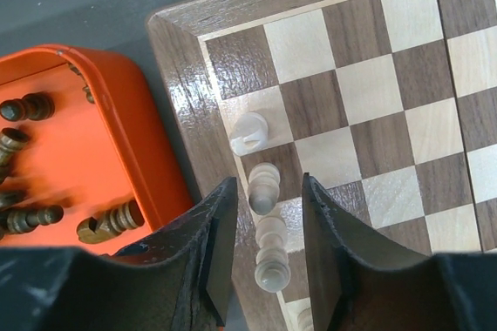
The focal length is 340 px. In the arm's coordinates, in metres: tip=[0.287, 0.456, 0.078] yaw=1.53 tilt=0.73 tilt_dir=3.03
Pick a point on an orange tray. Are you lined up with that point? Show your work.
Orange tray: pixel (99, 155)
Where the gripper would land if it went straight down: (269, 180)
Error right in the image ≈ -0.098 m
Error up in the image ≈ 0.001 m
Image right, in the arm's axes = (cos(yaw), sin(yaw)) = (cos(1.53), sin(1.53)) = (0.041, 0.999)
Image up, in the arm's axes = (-sin(yaw), cos(yaw)) = (-0.999, 0.041)
Move = error right × image right + error up × image up = -0.098 × (0.041, 0.999) + 0.001 × (-0.999, 0.041) = (-0.005, -0.098) m
Target = tip + move = (0.287, 0.456) + (-0.005, -0.098) = (0.282, 0.358) m
Distance to move = √((-0.005)² + (-0.098)²) = 0.098 m
Lined up (within 0.02 m)? 0.098 ≥ 0.02, so no
